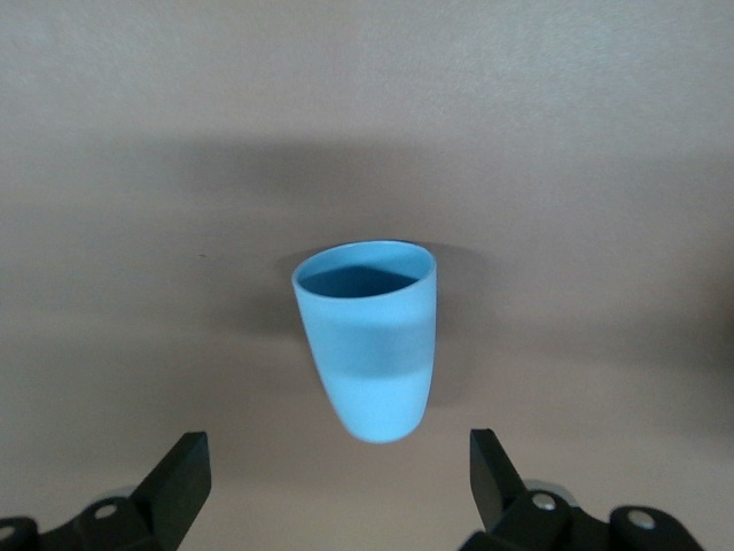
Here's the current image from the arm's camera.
Depth reading at the cup in centimeters? Answer in a sentence. Write "not visible" for anything that's not in the picture. -> Measured from the camera, the cup is 23.5 centimetres away.
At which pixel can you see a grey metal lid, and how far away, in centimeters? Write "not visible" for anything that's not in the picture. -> not visible
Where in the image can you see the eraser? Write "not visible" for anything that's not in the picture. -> not visible
Give the pixel coordinates of the can. Write "not visible" for anything that's not in the picture. -> not visible
